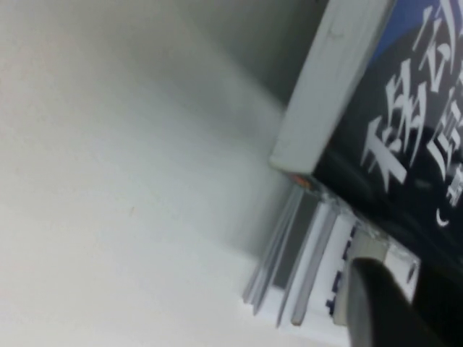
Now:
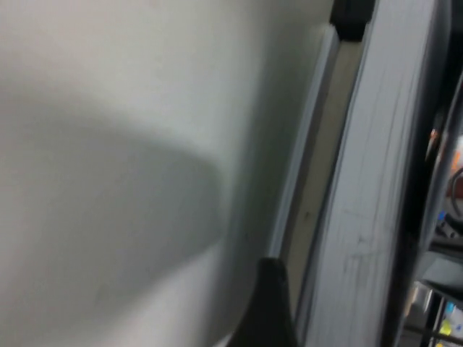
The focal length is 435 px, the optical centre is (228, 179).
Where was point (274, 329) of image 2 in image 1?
on the gripper
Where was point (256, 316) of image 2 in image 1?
on the gripper
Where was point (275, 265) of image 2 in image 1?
on the gripper
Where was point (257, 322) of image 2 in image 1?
on the gripper
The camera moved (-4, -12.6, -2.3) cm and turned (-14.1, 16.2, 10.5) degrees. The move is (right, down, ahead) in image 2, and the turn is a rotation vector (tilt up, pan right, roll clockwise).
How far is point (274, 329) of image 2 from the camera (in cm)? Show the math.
In image 1: it moves with the camera, so can't triangulate
Estimated depth ≈ 7.5 cm
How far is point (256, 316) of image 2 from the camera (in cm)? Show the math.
In image 1: it moves with the camera, so can't triangulate
Estimated depth ≈ 8.1 cm
